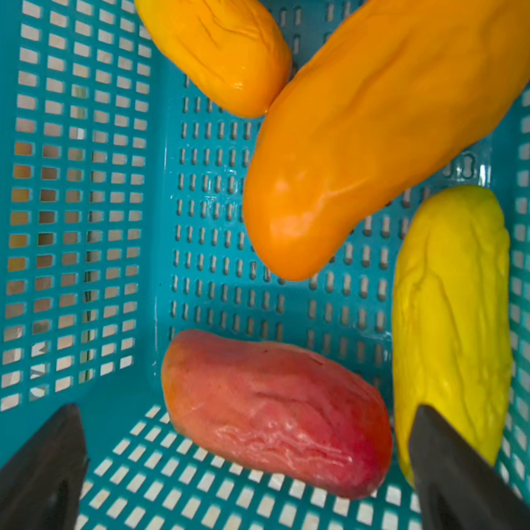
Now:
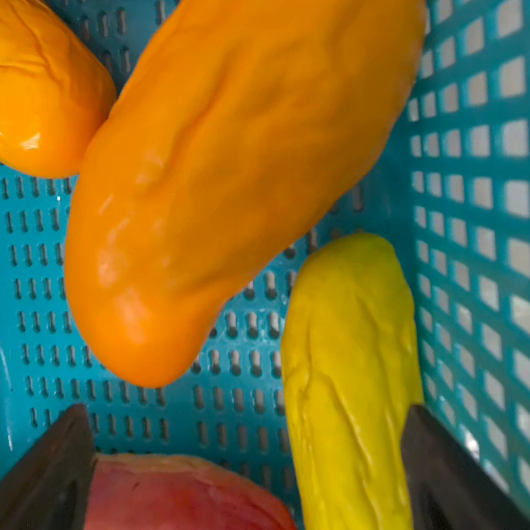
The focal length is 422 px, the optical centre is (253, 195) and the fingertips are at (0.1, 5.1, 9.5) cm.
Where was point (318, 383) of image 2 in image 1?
[430, 278]
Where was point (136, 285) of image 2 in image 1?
[303, 191]
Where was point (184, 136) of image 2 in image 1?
[367, 83]
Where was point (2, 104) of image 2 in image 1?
[228, 56]
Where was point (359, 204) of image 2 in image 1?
[469, 173]
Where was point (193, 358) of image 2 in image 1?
[324, 263]
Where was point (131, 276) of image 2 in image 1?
[301, 184]
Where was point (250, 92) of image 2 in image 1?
[420, 58]
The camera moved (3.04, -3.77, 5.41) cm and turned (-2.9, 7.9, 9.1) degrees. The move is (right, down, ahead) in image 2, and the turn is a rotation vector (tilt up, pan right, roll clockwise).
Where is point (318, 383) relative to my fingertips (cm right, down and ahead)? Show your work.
In image 1: (430, 278)
Lens distortion: small
With the camera's turn undone = (430, 278) rotated by (2.9, -7.9, -9.1) degrees = (373, 230)
Parallax in y = 230 - 383 = -153 px
Pixels from centre = 230 - 195 = 35 px
Depth = (focal length * move down - pixels from centre * move ahead) / parallax = (422 * (-3.77) - 35 * 5.41) / (-153) = (-1590.94 - 189.35) / (-153) = -1780.29 / (-153) = 11.6 cm
Right of the camera ~ 1.8 cm
Down from the camera ~ 4.8 cm
From the fingertips = (right, down, depth) - fingertips = (1.8, 4.8, 11.6) - (0.1, 5.1, 9.5) = (1.7, -0.3, 2.1) cm
Would closing now pinch that exact spot? no
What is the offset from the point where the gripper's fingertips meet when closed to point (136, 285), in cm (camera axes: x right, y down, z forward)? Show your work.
In image 1: (303, 191)
Lens distortion: small
With the camera's turn undone = (303, 191) rotated by (2.9, -7.9, -9.1) degrees = (242, 167)
Parallax in y = 167 - 285 = -118 px
Pixels from centre = 167 - 195 = -28 px
Depth = (focal length * move down - pixels from centre * move ahead) / parallax = (422 * (-3.77) - (-28) * 5.41) / (-118) = (-1590.94 - (-151.48)) / (-118) = -1439.46 / (-118) = 12.2 cm
Right of the camera ~ -3.4 cm
Down from the camera ~ 2.4 cm
From the fingertips = (right, down, depth) - fingertips = (-3.4, 2.4, 12.2) - (0.1, 5.1, 9.5) = (-3.5, -2.7, 2.7) cm
Would closing now pinch that exact spot? no
